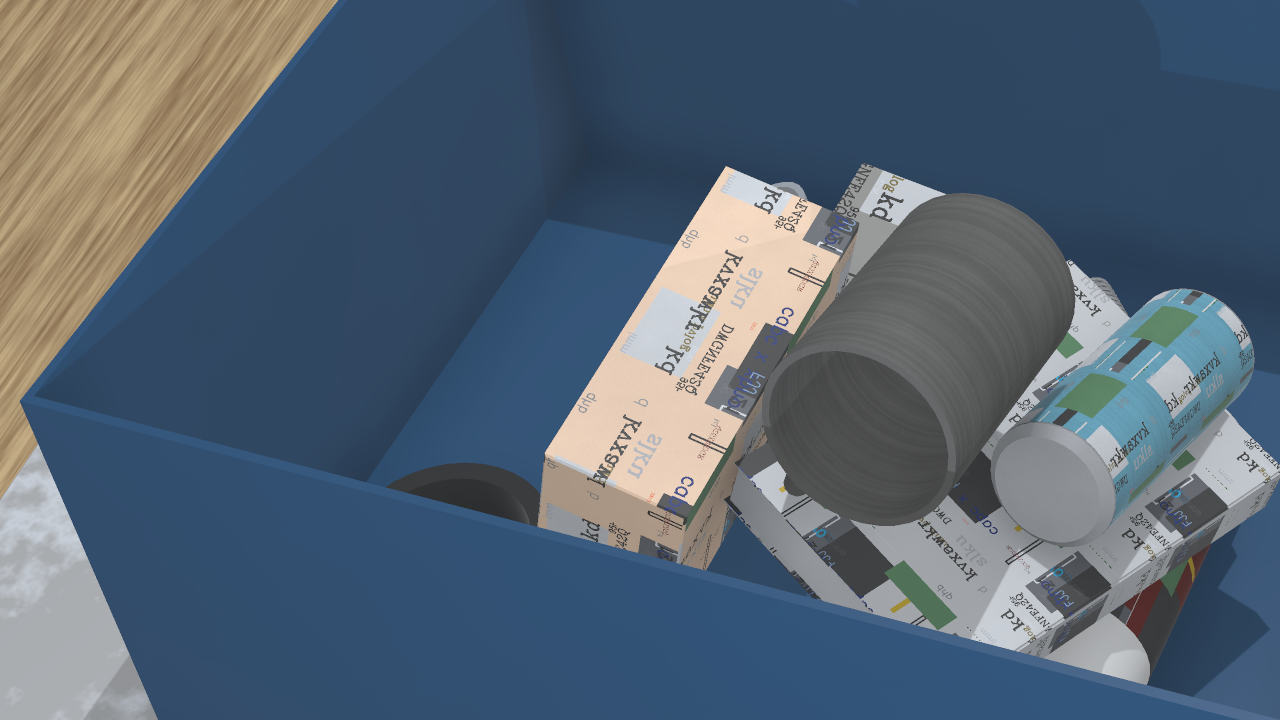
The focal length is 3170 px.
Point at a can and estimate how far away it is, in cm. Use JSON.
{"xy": [1122, 417], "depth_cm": 120.8}
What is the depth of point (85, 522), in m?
1.250
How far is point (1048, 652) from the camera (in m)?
1.226
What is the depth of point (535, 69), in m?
1.517
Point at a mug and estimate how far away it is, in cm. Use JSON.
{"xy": [937, 327], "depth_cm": 113.6}
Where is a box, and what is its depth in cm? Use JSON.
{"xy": [694, 375], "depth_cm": 122.8}
